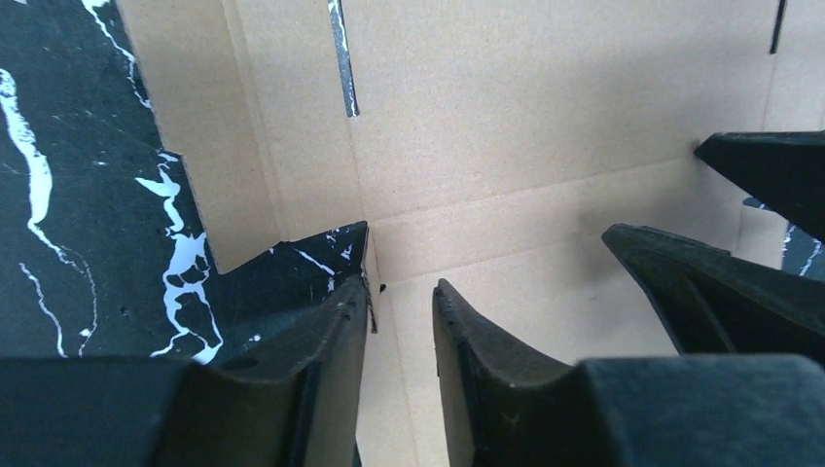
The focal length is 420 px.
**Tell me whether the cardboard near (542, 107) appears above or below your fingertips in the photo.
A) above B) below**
A

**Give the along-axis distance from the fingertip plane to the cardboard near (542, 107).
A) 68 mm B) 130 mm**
A

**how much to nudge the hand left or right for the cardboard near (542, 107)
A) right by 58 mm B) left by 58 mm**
A

